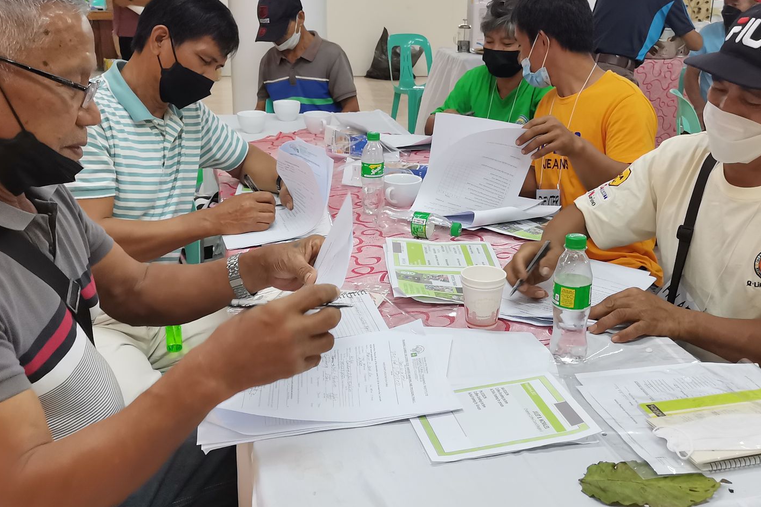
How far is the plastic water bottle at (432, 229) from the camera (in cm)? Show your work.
Edges: (378, 225), (459, 230)
True size ~ 21.3 cm
Apparent size = sqrt((459 - 378)**2 + (230 - 225)**2) = 81 px
Focal length ~ 720 px
Distance = focal length * true size / apparent size = 720 * 21.3 / 81 = 189.3 cm
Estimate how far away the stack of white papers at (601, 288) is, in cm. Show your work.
Edges: (499, 316), (646, 271)
True size ~ 32.3 cm
Apparent size = sqrt((646 - 499)**2 + (316 - 271)**2) = 154 px
Distance = focal length * true size / apparent size = 720 * 32.3 / 154 = 151.0 cm
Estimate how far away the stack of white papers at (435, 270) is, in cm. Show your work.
Edges: (386, 262), (499, 266)
True size ~ 26.0 cm
Apparent size = sqrt((499 - 386)**2 + (266 - 262)**2) = 113 px
Distance = focal length * true size / apparent size = 720 * 26.0 / 113 = 165.7 cm
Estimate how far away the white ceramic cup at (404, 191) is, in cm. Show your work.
Edges: (383, 179), (421, 179)
True size ~ 11.0 cm
Apparent size = 421 - 383 = 38 px
Distance = focal length * true size / apparent size = 720 * 11.0 / 38 = 208.4 cm
